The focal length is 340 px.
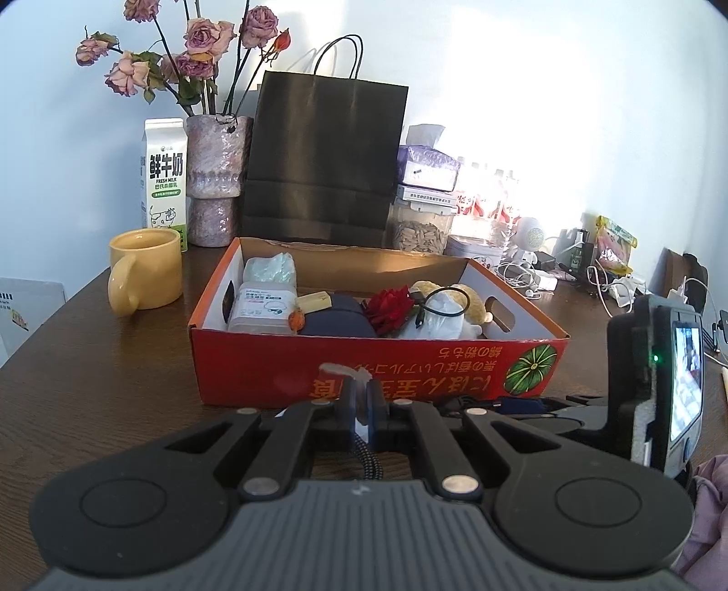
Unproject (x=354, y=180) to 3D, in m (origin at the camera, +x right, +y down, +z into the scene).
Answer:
(-0.012, -0.210, 0.552)

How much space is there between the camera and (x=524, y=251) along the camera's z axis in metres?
0.720

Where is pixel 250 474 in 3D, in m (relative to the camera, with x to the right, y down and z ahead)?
(-0.022, 0.035, 0.060)

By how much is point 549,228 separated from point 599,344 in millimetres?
420

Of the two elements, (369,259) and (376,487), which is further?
(369,259)

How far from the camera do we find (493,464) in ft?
0.224

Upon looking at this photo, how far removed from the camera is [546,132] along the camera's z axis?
2.128 ft

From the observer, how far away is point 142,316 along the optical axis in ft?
1.087

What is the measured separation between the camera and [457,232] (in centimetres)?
67.3

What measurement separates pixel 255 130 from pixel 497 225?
1.725 feet

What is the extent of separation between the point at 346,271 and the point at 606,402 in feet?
1.120

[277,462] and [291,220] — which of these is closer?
[277,462]

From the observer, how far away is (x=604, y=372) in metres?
0.366

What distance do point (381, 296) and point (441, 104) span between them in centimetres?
51.2

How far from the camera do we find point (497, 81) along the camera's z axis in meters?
0.589

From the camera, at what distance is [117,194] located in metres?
0.584
